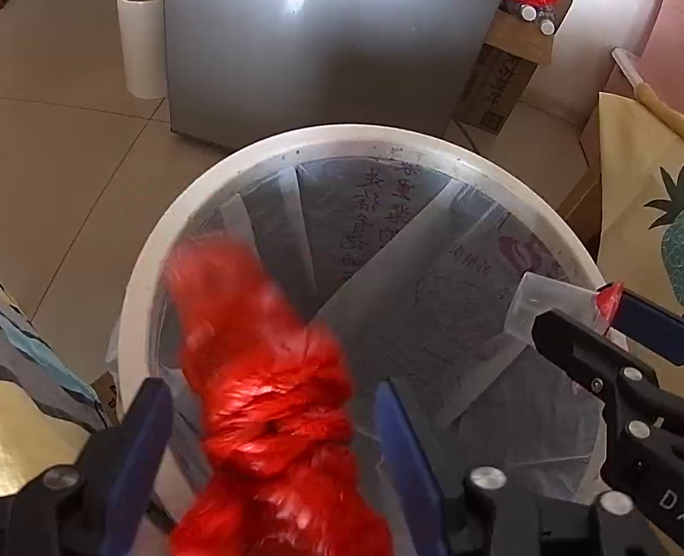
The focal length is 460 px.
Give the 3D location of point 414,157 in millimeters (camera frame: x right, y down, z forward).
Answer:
(42, -67, 253)

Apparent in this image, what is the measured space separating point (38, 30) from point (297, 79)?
95.1 centimetres

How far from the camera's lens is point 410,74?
62.3cm

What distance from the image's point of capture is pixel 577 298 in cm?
16.3

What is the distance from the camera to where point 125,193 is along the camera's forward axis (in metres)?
0.74

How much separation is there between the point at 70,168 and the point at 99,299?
0.996ft

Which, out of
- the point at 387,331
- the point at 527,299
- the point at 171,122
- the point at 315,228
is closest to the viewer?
the point at 527,299

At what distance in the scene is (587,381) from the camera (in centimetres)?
13.7

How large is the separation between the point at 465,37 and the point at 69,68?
92.5cm

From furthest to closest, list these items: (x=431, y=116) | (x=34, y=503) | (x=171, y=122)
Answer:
(x=171, y=122)
(x=431, y=116)
(x=34, y=503)

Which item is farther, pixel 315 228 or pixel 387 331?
pixel 387 331

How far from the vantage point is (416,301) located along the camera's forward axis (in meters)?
0.32

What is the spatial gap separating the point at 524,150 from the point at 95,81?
41.18 inches

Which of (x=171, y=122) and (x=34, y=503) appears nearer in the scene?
(x=34, y=503)

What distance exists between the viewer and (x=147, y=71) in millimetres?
821

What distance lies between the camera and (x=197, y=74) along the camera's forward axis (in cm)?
67.5

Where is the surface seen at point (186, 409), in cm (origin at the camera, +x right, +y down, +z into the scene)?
(-6.5, 5.7, 18.4)

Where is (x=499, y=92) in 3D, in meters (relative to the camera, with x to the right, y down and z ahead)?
(0.374, -0.418, 0.960)

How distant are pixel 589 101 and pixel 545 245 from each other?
1.16 metres

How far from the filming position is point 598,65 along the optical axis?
1017 millimetres

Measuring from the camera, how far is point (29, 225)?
0.67m

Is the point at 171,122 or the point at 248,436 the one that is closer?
the point at 248,436

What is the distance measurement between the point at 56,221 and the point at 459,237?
696 mm
